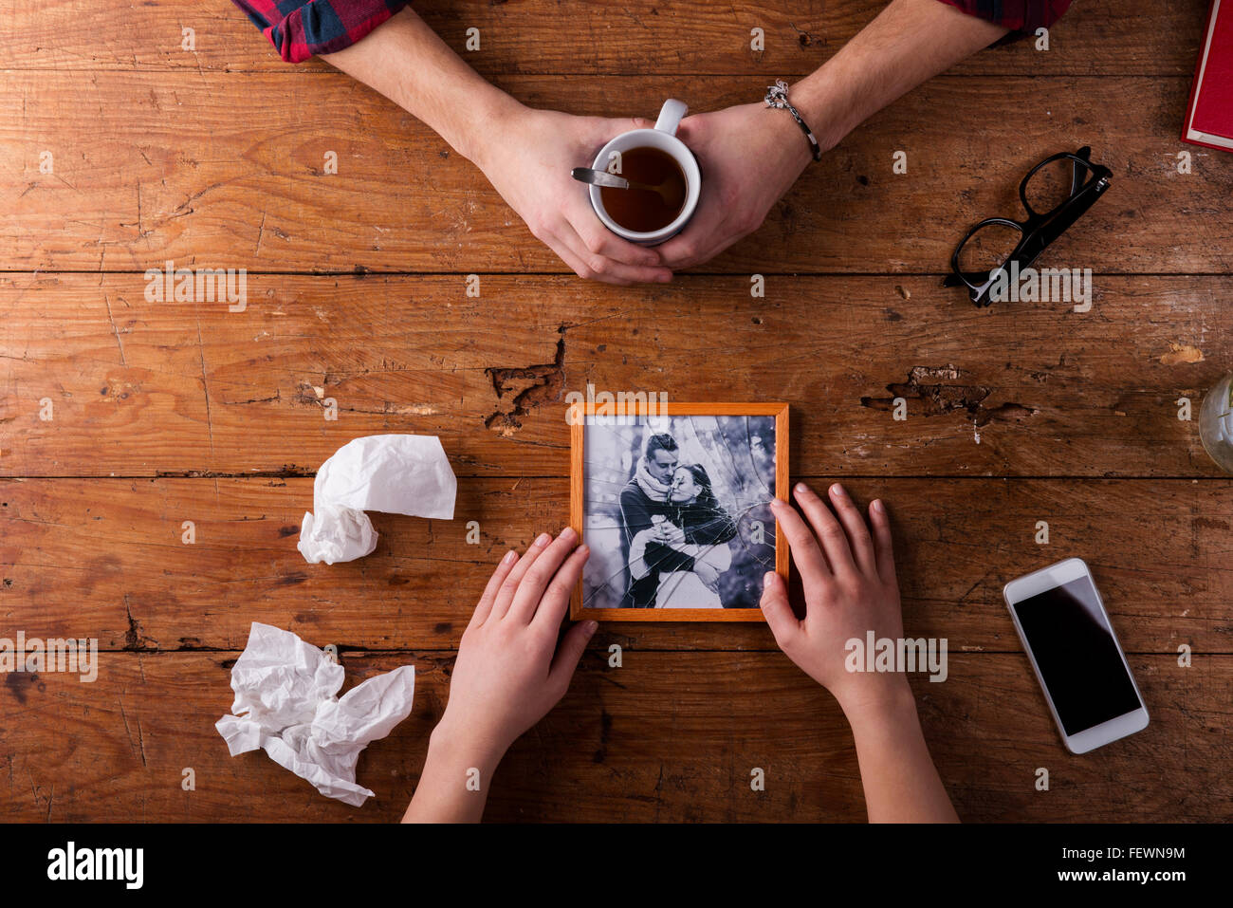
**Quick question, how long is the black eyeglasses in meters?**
0.146 meters.

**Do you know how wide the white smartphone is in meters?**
0.067 meters.

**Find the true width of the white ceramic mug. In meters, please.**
0.072 meters.

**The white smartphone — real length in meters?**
0.140 meters.

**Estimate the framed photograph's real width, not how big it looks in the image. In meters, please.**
0.171 meters.

